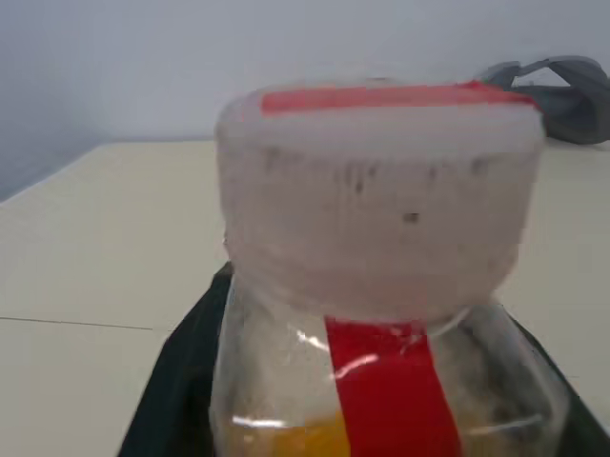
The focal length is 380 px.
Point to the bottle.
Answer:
[381, 286]

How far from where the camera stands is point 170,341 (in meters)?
0.07

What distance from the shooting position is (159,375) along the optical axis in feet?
0.22

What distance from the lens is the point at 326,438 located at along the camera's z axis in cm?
6.6

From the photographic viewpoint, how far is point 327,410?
7.2cm

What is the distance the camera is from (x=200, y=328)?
0.07m

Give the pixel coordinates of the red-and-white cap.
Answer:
[381,181]
